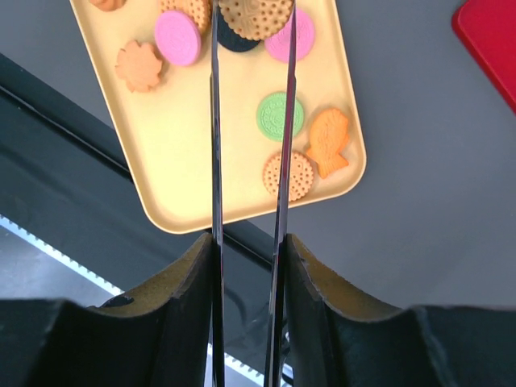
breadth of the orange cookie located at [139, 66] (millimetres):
41
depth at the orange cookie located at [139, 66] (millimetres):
281
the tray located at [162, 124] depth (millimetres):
306
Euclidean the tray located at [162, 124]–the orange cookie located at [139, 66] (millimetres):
55
